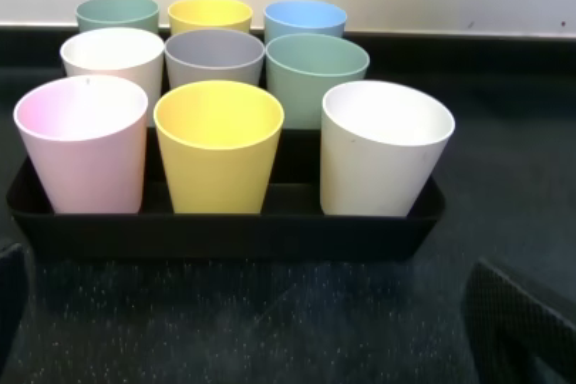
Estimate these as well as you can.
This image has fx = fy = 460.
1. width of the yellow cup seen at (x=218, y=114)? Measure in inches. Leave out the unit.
2.6
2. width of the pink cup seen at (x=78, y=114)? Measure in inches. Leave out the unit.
2.5
